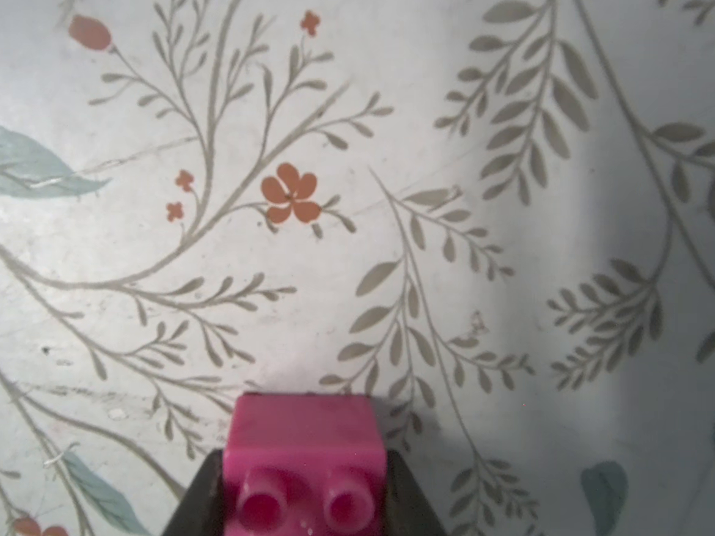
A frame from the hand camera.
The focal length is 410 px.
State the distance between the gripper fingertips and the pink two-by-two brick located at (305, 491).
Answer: about 1.5 centimeters
